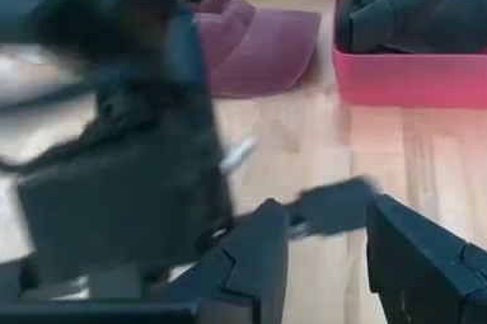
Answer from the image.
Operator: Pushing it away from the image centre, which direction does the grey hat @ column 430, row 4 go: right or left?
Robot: Right
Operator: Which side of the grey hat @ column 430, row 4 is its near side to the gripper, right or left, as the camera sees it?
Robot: Left
